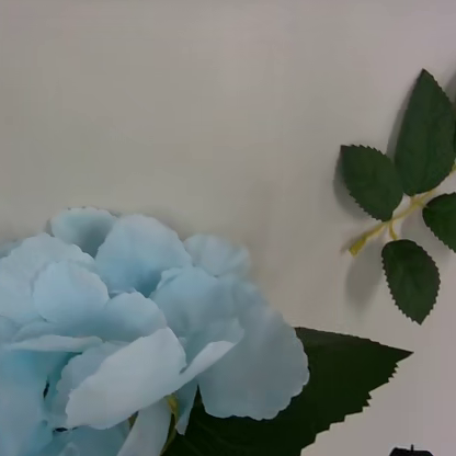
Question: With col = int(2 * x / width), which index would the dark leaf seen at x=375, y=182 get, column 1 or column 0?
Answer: column 1

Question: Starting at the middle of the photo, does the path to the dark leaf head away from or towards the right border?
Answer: towards

